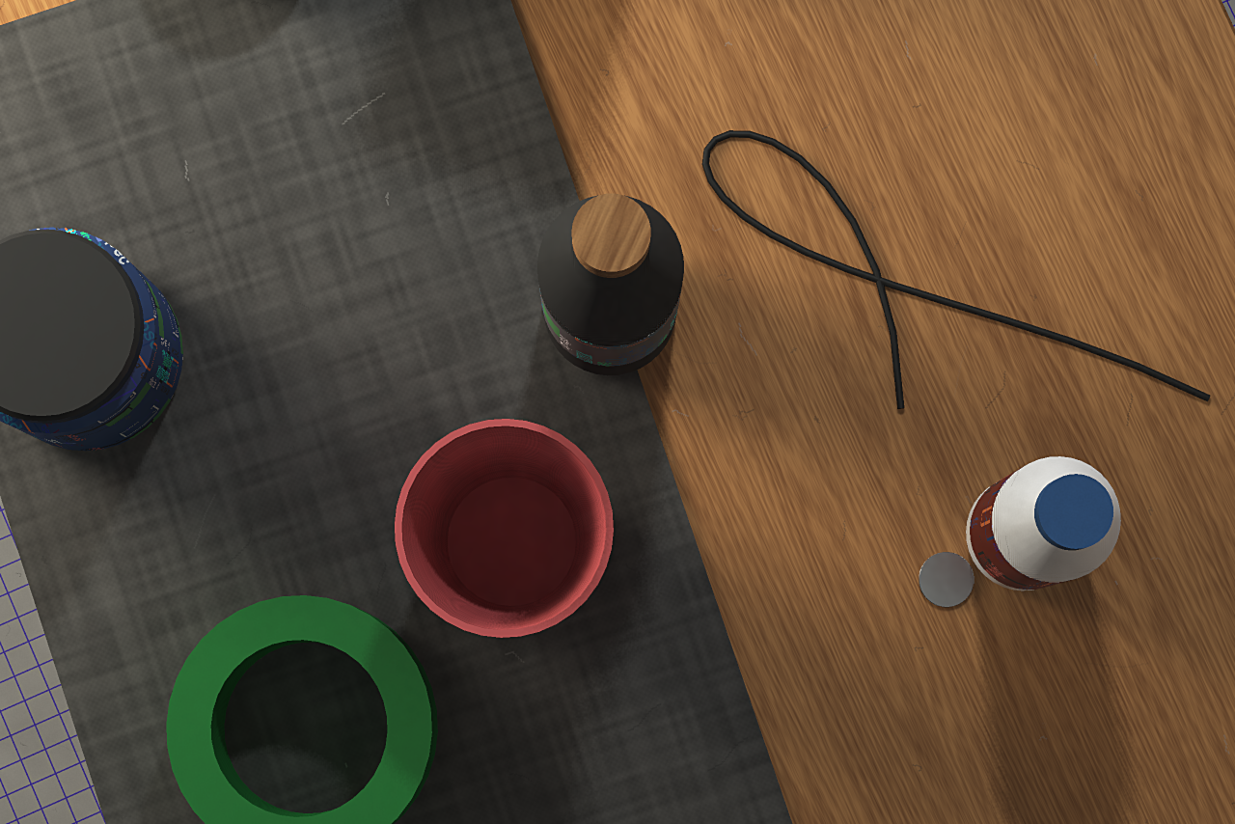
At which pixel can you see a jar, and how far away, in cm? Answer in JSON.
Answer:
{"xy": [82, 341], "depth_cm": 130.3}

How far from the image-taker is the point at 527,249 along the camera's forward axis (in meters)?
1.424

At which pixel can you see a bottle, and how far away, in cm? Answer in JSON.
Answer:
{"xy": [1044, 524], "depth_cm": 125.7}

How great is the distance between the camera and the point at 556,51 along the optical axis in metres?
1.435

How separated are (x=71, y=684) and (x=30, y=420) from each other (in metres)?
0.157

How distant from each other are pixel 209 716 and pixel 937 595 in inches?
12.87

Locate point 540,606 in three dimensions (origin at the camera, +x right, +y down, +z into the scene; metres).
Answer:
(-0.033, 0.084, 1.369)

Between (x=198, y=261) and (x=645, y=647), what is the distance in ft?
0.874

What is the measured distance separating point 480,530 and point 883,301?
8.21 inches

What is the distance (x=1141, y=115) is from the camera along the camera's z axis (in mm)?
1434

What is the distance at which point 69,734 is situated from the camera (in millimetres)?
2259

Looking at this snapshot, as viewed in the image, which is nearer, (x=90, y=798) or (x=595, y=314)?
(x=595, y=314)

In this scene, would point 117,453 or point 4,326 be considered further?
point 117,453

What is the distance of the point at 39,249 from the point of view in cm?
130.7

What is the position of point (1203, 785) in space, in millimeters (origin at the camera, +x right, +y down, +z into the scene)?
(261, 167, 1406)

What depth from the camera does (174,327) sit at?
1.391 metres

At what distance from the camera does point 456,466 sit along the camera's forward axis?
53.15 inches

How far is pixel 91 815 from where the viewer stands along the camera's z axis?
225.4cm

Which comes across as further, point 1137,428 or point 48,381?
point 1137,428
